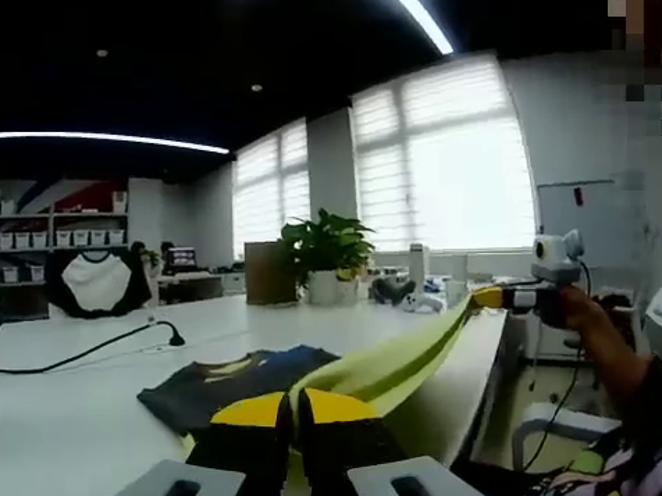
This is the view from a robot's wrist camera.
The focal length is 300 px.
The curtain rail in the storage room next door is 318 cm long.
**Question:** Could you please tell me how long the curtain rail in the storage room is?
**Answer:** The curtain rail in the storage room is 318 cm long.

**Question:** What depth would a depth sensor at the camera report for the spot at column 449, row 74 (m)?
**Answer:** 2.28

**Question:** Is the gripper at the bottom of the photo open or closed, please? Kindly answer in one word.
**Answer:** Closed

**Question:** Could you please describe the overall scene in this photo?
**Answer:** A gripper with yellow and black fingers is at the bottom of the view, holding a strip of yellow-green fabric over a white table, while a person on the right holds another gripper-like device at the fabric's other end. A dark shirt lies on the table, with a leafy potted plant and a brown box further back. Behind them are bright windows with blinds and shelves lined with white bins.

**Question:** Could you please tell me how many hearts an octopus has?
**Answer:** An octopus has three hearts.

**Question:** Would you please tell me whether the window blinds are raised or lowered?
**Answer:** Lowered

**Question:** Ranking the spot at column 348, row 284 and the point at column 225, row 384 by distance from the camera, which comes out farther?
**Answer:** spot at column 348, row 284

